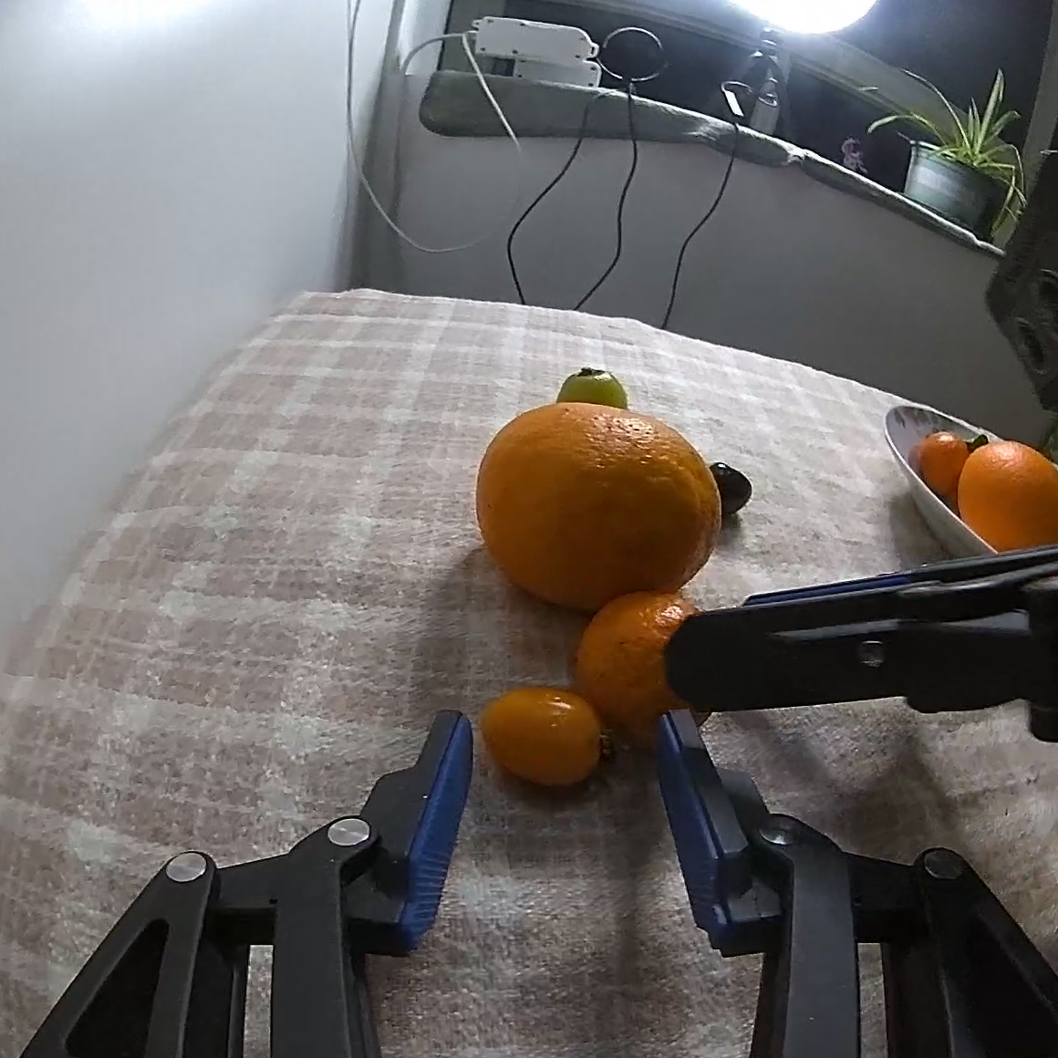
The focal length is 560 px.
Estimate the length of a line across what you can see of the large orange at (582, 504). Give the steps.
Physical size ≈ 6.6 cm
Edge pixels: (480, 531), (710, 472)
Size in the image = √((710 − 480)² + (531 − 472)²) = 237 px
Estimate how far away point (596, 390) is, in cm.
23.2
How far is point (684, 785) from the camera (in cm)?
9.2
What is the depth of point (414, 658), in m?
0.150
